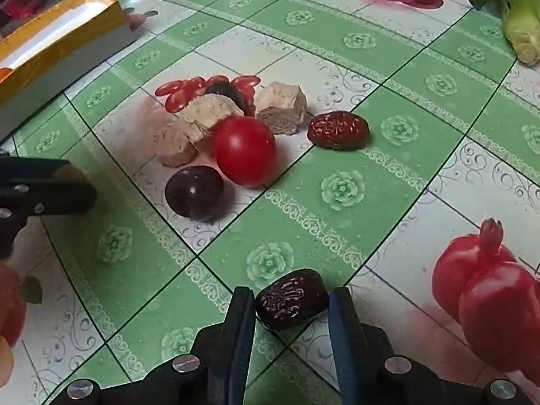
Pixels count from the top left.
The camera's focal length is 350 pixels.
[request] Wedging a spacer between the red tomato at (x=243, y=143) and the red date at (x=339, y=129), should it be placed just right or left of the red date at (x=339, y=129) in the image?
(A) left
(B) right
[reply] A
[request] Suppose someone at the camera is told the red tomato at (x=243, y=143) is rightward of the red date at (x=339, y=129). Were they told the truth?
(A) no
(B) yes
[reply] A
